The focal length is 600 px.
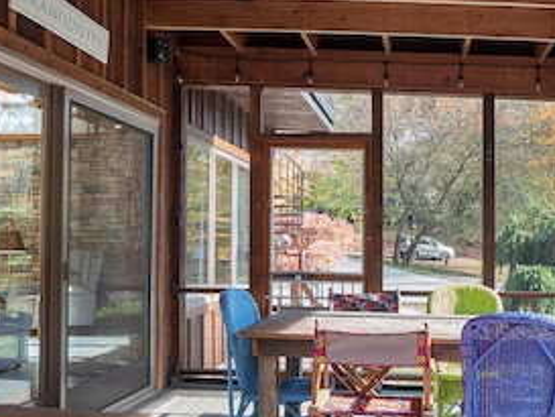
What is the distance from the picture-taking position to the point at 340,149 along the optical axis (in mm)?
5262

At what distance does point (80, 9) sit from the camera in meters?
4.10

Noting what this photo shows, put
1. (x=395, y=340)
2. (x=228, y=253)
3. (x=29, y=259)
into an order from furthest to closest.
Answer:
(x=228, y=253), (x=29, y=259), (x=395, y=340)

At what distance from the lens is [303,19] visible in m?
4.66

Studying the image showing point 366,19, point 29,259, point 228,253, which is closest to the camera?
point 29,259

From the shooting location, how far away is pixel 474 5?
413cm

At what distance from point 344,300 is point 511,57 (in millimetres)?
2709

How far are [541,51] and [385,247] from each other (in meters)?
2.14

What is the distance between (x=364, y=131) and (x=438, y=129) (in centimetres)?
66

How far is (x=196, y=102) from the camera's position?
18.8 ft

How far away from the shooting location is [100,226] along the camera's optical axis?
433 centimetres

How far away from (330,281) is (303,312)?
128 centimetres

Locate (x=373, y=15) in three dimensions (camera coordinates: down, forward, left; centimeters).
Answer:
(-146, 455, -75)

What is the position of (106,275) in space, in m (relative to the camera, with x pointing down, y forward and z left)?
(0.47, 4.42, 1.13)

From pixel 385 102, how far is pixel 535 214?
1650 mm

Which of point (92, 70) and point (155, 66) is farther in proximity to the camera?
point (155, 66)

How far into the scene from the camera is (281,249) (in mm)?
5338

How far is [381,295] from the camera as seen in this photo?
4111 mm

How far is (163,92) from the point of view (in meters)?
5.31

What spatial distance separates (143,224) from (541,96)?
11.6ft

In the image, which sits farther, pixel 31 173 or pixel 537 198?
pixel 537 198

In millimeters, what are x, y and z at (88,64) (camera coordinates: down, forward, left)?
(-915, 4197, 1158)

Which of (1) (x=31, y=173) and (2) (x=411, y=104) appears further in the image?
(2) (x=411, y=104)
